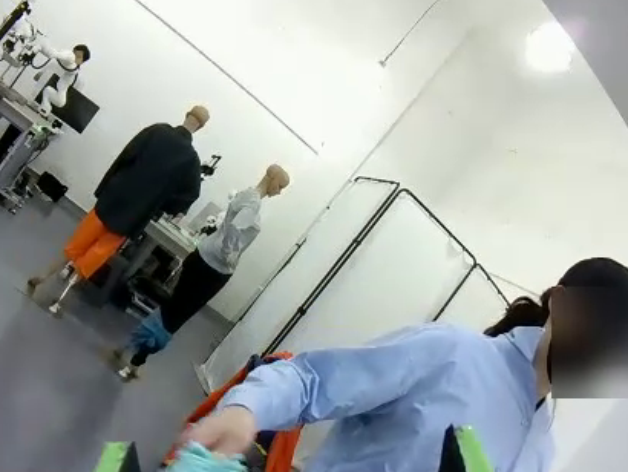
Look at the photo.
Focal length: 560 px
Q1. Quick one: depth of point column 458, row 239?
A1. 4.21 m

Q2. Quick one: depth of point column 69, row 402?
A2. 2.51 m

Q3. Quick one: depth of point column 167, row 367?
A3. 3.86 m

